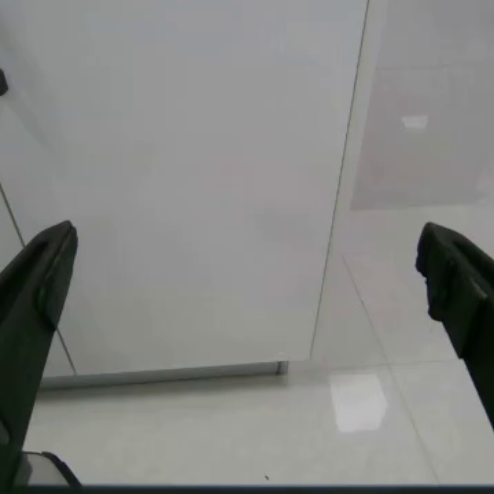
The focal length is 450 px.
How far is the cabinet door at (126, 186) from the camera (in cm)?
50.3
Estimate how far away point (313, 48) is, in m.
0.412
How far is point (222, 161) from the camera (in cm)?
48.6
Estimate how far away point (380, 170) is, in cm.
119.7
